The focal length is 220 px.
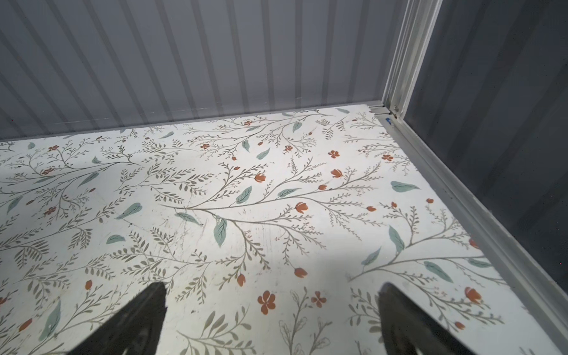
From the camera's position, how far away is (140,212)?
269mm

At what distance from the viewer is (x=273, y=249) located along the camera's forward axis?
0.229m

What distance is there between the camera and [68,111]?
1.408 ft

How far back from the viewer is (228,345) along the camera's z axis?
0.568 feet

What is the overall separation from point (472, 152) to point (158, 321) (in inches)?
15.79

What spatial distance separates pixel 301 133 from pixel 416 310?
32.0cm

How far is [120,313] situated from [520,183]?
1.247ft

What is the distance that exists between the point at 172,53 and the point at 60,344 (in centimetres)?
40.3

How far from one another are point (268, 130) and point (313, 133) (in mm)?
81

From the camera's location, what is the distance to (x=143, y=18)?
34.1cm

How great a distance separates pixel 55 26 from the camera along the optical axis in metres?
0.334

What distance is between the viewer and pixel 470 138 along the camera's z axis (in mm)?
319

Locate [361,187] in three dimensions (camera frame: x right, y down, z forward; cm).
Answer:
(9.8, 1.1, 28.4)

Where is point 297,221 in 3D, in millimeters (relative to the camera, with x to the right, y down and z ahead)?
(15, 47, 252)

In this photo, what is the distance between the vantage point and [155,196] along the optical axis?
0.940 feet

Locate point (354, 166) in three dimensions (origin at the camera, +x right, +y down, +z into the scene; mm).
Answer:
(99, -15, 311)

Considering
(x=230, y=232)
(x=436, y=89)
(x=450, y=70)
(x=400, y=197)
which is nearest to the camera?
(x=230, y=232)

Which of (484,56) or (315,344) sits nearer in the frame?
(315,344)

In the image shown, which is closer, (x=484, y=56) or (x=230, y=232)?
(x=230, y=232)

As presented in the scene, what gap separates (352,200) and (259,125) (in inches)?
8.63

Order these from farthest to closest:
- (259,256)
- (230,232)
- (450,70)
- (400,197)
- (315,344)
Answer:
(450,70), (400,197), (230,232), (259,256), (315,344)

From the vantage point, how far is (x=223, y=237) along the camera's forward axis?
0.788 feet

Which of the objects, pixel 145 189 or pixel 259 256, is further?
pixel 145 189
